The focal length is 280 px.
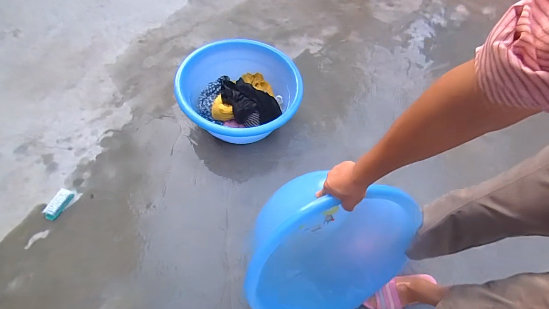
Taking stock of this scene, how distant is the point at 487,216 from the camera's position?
519mm

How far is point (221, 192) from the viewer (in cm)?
97.5

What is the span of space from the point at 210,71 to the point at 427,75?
0.987 meters

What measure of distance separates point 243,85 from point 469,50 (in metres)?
1.125

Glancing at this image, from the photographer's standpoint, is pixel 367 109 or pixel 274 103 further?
pixel 367 109

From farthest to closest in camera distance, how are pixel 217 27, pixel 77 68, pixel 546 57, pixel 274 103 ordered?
pixel 217 27
pixel 77 68
pixel 274 103
pixel 546 57

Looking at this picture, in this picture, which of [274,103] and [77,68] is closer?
[274,103]

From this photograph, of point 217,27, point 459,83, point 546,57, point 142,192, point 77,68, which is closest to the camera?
point 546,57

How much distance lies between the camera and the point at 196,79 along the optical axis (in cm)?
110.9

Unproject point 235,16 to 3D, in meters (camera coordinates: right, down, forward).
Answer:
(-0.198, -0.703, 1.430)

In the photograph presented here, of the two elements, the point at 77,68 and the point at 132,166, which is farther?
the point at 77,68

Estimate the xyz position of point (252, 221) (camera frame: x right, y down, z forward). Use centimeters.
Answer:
(-7.4, 22.3, 93.5)

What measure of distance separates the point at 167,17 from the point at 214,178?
0.907 meters

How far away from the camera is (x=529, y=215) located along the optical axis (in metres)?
0.478

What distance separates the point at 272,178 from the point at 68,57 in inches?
41.85

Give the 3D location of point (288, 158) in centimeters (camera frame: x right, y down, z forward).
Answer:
(5.6, 1.4, 109.1)

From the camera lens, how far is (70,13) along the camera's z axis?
1419 millimetres

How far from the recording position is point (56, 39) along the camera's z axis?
4.188 ft

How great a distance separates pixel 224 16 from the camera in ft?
4.657

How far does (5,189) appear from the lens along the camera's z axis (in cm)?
92.1

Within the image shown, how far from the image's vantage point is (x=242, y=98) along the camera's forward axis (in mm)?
1051

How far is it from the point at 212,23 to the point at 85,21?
581 millimetres

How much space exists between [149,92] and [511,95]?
1.208 meters
